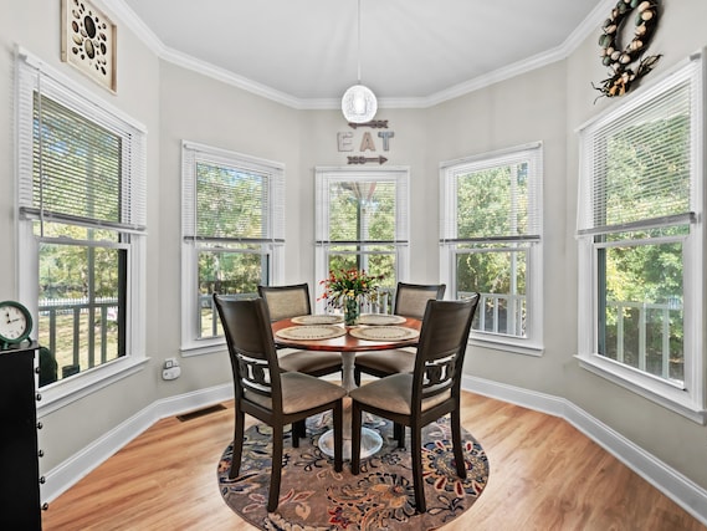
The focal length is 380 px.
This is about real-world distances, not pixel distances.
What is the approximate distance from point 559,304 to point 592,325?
31 cm

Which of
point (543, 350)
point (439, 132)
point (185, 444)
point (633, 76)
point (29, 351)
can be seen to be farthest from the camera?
point (439, 132)

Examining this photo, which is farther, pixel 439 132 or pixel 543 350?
pixel 439 132

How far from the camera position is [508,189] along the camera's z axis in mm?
3082

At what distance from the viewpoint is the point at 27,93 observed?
1797mm

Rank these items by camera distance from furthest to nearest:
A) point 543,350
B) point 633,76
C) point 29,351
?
point 543,350 > point 633,76 > point 29,351

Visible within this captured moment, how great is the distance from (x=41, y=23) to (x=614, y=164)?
10.5 feet

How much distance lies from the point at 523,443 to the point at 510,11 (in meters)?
2.75

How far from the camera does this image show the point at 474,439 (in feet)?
8.02

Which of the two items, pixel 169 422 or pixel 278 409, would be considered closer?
pixel 278 409

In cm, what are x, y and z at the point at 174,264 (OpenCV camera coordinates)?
(-136, -1, 291)

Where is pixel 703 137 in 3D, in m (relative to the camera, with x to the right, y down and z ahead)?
(1.60, -0.58, 1.66)

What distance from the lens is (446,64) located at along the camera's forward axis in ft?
9.79

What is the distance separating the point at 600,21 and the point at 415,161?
65.2 inches

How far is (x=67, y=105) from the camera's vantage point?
205cm

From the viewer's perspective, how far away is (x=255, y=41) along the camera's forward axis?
2.73 metres

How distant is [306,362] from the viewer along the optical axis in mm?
2642

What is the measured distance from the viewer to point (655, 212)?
78.6 inches

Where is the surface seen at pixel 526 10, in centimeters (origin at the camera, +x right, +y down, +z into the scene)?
(109, -160, 232)

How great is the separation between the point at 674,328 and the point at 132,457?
3.14 meters

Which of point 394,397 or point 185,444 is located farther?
point 185,444

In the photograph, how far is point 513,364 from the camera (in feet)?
10.0

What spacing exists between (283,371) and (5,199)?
5.39ft
